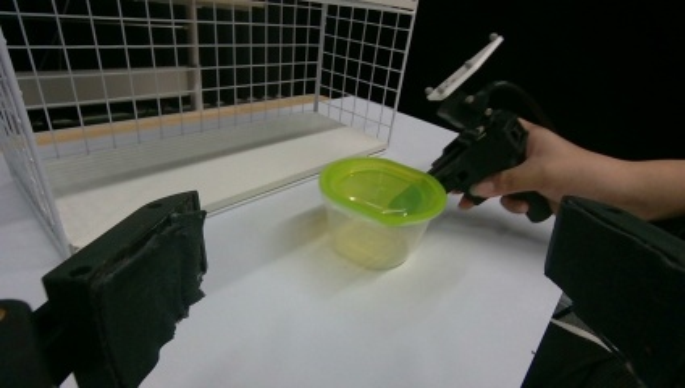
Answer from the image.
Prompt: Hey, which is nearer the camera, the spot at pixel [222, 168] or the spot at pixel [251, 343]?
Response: The spot at pixel [251, 343] is nearer.

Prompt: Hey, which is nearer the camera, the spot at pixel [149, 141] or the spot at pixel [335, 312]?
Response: The spot at pixel [335, 312] is nearer.

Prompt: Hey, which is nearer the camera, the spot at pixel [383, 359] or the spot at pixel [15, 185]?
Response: The spot at pixel [383, 359] is nearer.

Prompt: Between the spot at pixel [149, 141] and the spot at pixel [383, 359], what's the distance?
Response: I get 35.9 cm.

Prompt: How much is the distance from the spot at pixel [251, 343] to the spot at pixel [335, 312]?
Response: About 6.1 cm apart.

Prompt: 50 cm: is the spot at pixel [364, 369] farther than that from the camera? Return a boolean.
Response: False

